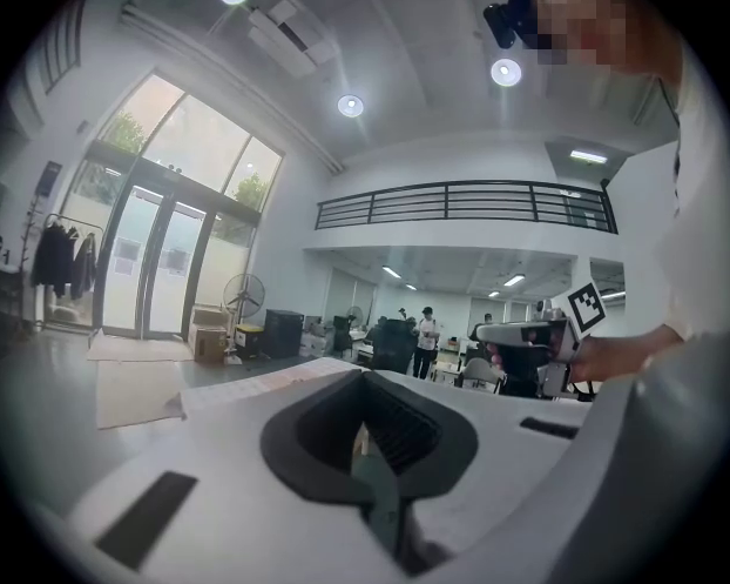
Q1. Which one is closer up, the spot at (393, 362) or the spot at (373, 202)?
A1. The spot at (393, 362), it seems.

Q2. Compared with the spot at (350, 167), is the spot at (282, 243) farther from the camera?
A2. No

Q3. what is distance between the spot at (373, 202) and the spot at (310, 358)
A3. It comes to 3.54 m.

